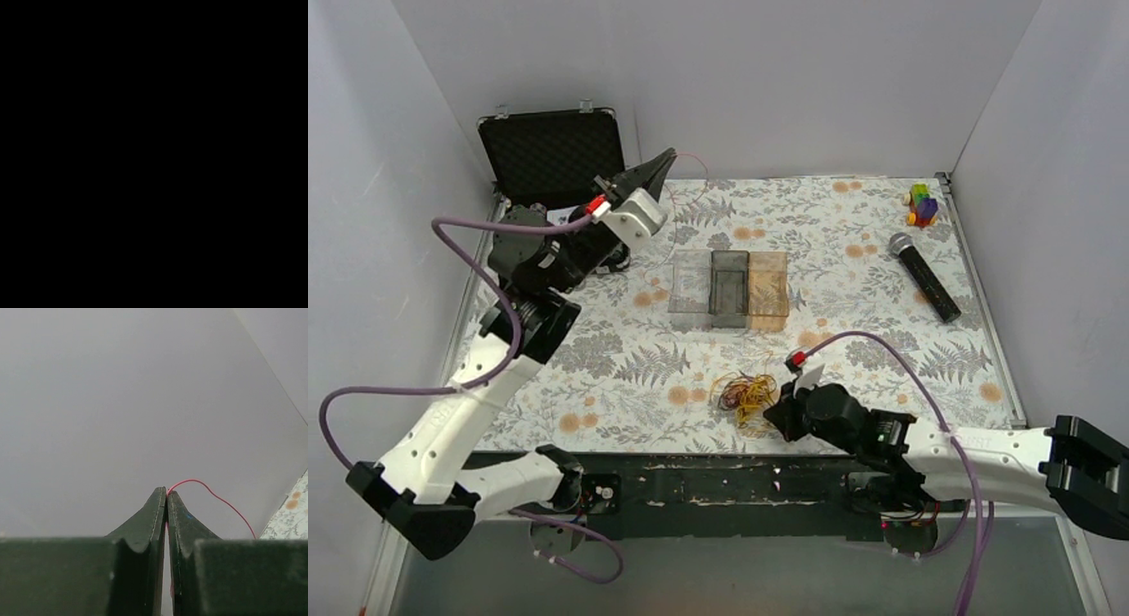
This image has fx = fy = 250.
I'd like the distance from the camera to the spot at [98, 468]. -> 622 mm.
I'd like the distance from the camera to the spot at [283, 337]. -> 714 mm.
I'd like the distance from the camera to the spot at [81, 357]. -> 615 mm.
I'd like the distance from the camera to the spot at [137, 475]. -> 655 mm.
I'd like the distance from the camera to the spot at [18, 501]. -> 565 mm.
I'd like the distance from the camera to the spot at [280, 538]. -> 706 mm.
